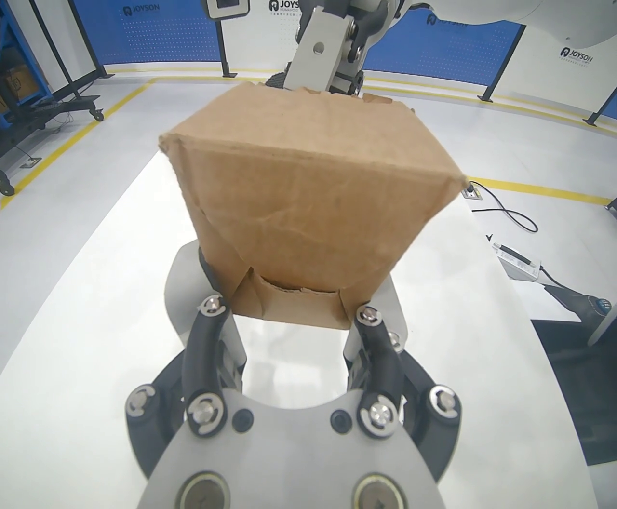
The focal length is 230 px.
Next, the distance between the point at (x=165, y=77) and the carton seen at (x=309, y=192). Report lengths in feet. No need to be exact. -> Somewhere around 11 feet.
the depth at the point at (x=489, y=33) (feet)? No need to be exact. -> Estimated at 7 feet.
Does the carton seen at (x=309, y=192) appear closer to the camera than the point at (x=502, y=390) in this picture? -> yes
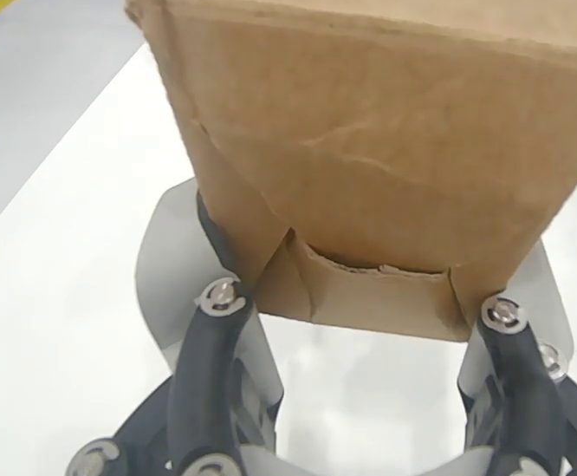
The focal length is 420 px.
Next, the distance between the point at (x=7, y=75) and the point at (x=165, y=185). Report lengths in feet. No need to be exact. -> Somewhere around 5 feet.
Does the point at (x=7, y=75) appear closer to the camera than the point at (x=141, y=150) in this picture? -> no
